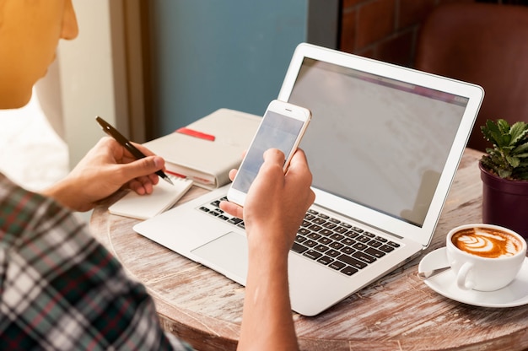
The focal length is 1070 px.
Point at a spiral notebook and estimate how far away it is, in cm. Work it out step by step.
Position in the image: (152, 200)
Opposite edges: (112, 213), (191, 184)
Span in pixels = √((191 − 112)² + (213 − 184)²) = 84 px
True span ≈ 11.4 cm
Depth = focal length × true span ÷ span in pixels = 1070 × 11.4 ÷ 84 = 145.2 cm
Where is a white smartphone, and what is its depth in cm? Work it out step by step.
Position in the image: (270, 137)
Opposite edges: (228, 199), (298, 106)
Span in pixels = √((298 − 228)² + (199 − 106)²) = 116 px
True span ≈ 14.4 cm
Depth = focal length × true span ÷ span in pixels = 1070 × 14.4 ÷ 116 = 132.8 cm
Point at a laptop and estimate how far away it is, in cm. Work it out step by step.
Position in the image: (354, 177)
Opposite edges: (223, 273), (468, 83)
Span in pixels = √((468 − 223)² + (273 − 83)²) = 310 px
True span ≈ 39.6 cm
Depth = focal length × true span ÷ span in pixels = 1070 × 39.6 ÷ 310 = 136.7 cm
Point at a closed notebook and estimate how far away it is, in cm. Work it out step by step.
Position in the image: (207, 147)
Opposite edges: (165, 164), (259, 123)
Span in pixels = √((259 − 165)² + (164 − 123)²) = 103 px
True span ≈ 15.1 cm
Depth = focal length × true span ÷ span in pixels = 1070 × 15.1 ÷ 103 = 156.9 cm
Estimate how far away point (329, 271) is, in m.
1.27
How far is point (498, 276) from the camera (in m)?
1.22
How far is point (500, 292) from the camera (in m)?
1.23
